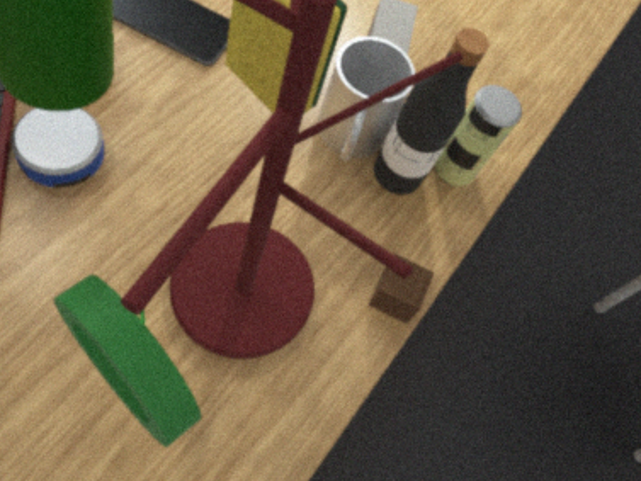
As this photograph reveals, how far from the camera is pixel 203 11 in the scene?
833 millimetres

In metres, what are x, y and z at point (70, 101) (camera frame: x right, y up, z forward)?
(-0.157, 0.088, 0.435)

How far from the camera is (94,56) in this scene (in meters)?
0.413

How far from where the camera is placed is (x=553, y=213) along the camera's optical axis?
1913mm

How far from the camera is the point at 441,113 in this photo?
65.0 centimetres

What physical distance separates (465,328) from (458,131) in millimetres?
1050

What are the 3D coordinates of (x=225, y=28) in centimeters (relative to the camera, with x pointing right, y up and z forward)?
(-11.5, 25.9, 82.8)

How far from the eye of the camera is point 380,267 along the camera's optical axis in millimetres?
740

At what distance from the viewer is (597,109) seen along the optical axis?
83.48 inches

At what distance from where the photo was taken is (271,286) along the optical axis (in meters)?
0.692

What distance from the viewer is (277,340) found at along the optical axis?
669 millimetres

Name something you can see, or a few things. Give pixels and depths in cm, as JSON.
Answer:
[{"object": "can", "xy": [478, 135], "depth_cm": 71.0}, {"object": "block", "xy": [402, 293], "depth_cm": 68.1}, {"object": "phone", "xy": [169, 17], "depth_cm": 81.8}]
